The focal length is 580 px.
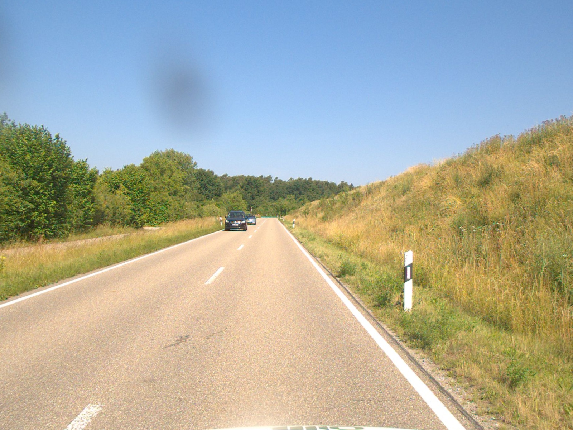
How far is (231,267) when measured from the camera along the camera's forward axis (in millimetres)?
16097

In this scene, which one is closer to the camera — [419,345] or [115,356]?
[115,356]

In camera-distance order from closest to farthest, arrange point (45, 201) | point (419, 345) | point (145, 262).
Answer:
point (419, 345)
point (145, 262)
point (45, 201)

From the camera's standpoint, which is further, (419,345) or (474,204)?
(474,204)

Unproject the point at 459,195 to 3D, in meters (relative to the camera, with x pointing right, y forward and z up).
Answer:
(6.92, 23.14, 0.74)

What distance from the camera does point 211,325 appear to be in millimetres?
7860

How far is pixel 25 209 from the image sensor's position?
95.6ft

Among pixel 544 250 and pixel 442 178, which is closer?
pixel 544 250

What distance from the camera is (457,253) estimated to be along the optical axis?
13589 millimetres

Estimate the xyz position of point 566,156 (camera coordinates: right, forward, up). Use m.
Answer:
(7.84, 16.16, 1.55)

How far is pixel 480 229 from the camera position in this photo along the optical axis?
14.2 metres

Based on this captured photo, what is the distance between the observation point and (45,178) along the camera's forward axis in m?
30.9

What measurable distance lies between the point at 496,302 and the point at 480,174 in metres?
15.1

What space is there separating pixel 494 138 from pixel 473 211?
13060mm

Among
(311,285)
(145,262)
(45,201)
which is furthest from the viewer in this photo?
(45,201)

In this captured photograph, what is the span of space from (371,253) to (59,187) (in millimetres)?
20121

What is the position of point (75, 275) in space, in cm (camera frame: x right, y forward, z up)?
(-486, 1331, -131)

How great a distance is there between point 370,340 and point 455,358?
1146 millimetres

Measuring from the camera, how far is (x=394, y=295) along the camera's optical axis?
10.2 m

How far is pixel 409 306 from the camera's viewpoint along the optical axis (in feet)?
29.1

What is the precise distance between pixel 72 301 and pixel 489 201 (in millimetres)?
11698

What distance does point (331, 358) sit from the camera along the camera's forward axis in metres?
6.18

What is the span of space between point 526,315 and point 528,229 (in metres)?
5.22
